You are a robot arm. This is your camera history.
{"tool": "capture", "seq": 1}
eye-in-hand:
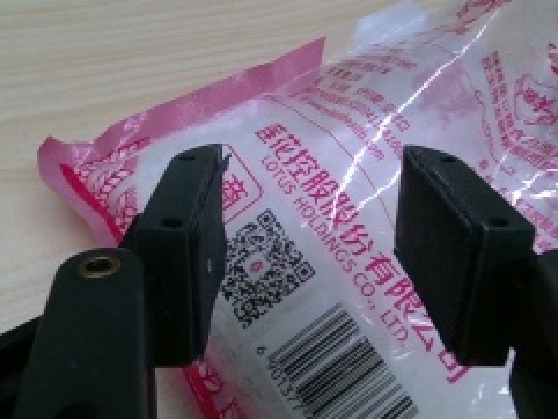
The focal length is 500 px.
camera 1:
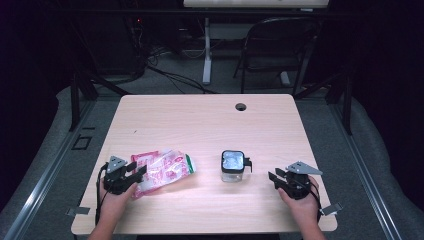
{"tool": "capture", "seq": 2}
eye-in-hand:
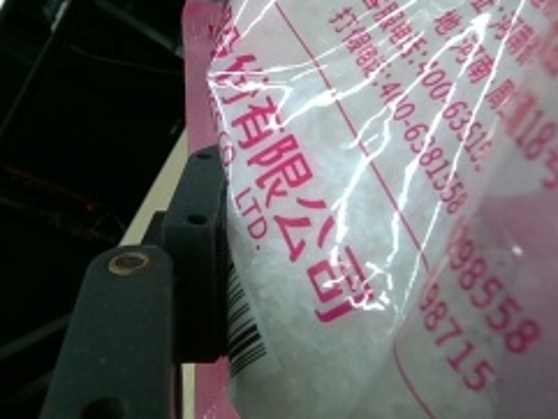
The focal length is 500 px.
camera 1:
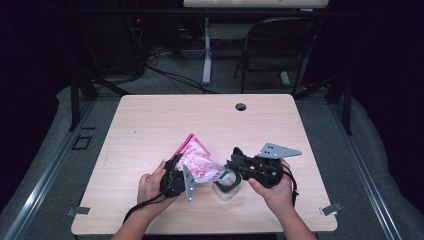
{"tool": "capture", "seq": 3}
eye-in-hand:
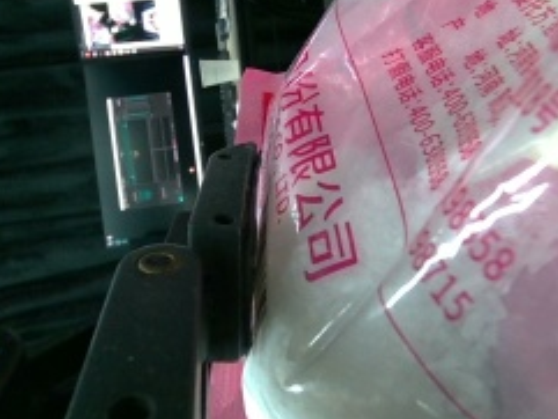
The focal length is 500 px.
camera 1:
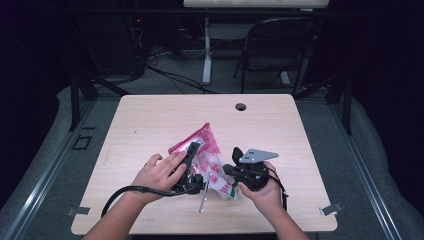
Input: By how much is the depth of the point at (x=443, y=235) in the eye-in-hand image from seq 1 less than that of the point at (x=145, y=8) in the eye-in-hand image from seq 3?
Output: 165.2 cm
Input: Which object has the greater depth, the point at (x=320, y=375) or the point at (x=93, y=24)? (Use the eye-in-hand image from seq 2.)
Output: The point at (x=93, y=24)
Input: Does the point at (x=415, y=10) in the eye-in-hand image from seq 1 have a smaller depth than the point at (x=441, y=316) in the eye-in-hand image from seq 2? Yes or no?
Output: No
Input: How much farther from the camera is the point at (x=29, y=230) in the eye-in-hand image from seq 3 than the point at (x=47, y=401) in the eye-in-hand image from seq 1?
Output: 212.4 cm
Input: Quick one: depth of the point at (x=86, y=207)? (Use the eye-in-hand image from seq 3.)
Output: 216.6 cm
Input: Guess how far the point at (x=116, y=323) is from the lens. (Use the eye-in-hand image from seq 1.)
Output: 6.2 cm
